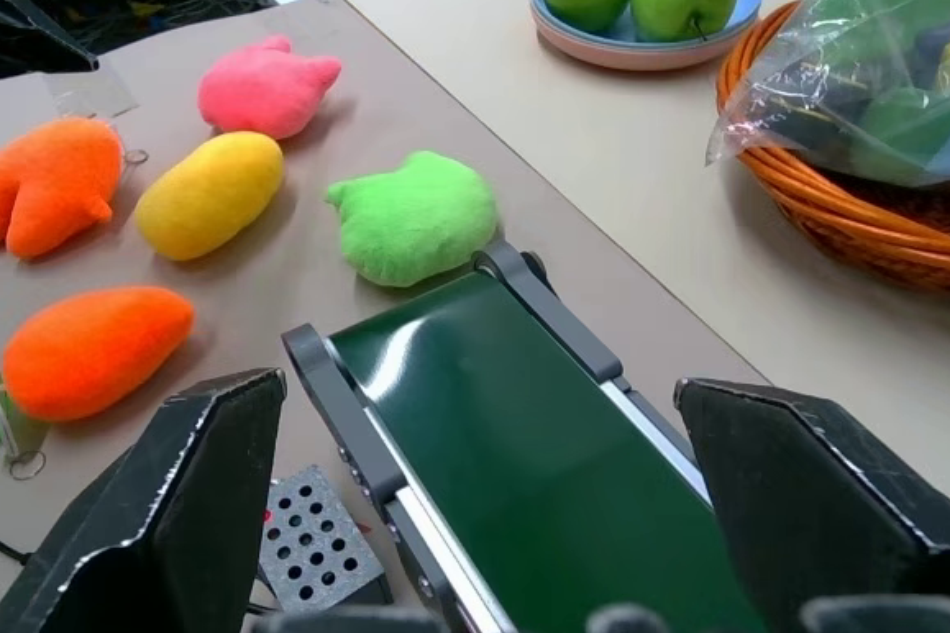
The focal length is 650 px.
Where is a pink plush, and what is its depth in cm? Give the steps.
Location: (269, 87)
Opposite edges: (212, 67), (317, 110)
Size in pixels = √((317 - 212)² + (110 - 67)²) = 113 px
Physical size ≈ 8.1 cm
Distance = focal length · physical size / size in pixels = 650 · 8.1 / 113 = 46.6 cm
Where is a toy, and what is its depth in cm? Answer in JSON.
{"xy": [45, 184], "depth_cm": 40.6}
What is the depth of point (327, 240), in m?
0.411
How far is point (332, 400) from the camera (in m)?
0.257
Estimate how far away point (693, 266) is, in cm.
38.2
